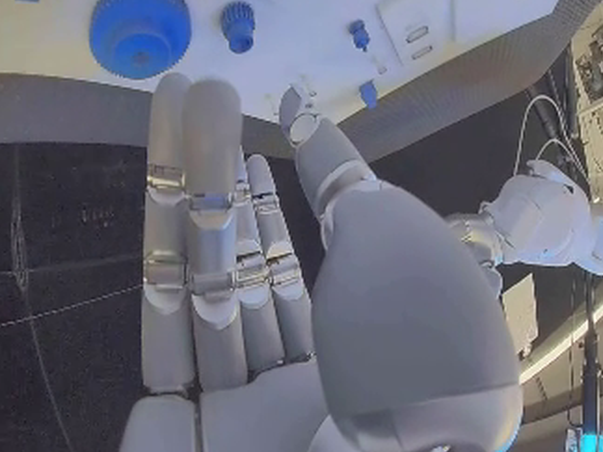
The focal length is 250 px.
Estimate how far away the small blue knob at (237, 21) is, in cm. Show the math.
Actual span ≈ 2.7 cm
Edges: (237, 2), (237, 53)
Span in the image = 53 - 2 = 51 px
Distance from the camera = focal length * actual span / span in the image = 250 * 2.7 / 51 = 13.2 cm
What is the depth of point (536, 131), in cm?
63.0
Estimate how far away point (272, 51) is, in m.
0.186
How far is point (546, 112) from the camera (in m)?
0.571
